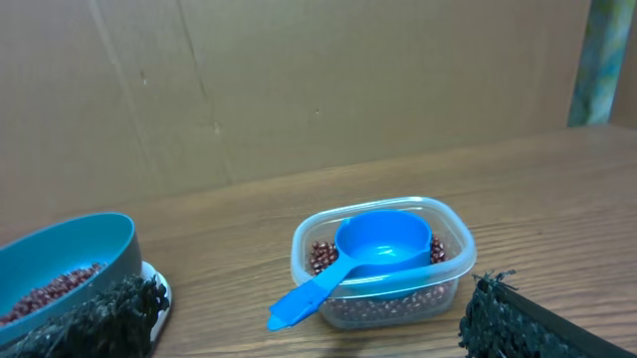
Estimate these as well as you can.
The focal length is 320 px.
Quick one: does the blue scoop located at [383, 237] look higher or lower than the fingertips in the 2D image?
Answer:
Higher
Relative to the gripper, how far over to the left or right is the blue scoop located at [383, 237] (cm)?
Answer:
6.9 cm right
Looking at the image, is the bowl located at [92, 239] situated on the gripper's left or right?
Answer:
Left
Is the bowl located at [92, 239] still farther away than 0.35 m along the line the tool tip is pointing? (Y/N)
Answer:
N
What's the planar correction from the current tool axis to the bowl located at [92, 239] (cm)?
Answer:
26.4 cm left, 15.1 cm down
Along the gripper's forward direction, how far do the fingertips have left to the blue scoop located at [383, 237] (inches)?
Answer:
~8.1 in
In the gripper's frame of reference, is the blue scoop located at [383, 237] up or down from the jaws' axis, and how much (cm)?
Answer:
12.4 cm down
